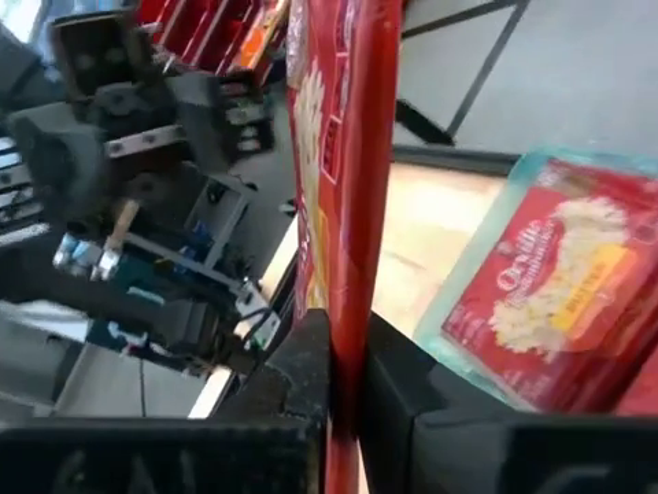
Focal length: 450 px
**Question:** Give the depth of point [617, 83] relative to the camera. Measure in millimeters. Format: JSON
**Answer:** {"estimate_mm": 1424}

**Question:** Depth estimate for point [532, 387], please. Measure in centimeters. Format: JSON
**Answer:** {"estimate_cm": 29.6}

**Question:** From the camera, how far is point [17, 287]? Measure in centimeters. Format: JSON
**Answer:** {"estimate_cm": 48.6}

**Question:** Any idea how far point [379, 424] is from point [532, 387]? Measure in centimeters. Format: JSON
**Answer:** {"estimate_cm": 26.2}

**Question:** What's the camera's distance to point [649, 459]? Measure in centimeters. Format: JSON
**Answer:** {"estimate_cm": 3.7}

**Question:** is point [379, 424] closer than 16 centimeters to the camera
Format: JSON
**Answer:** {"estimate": true}

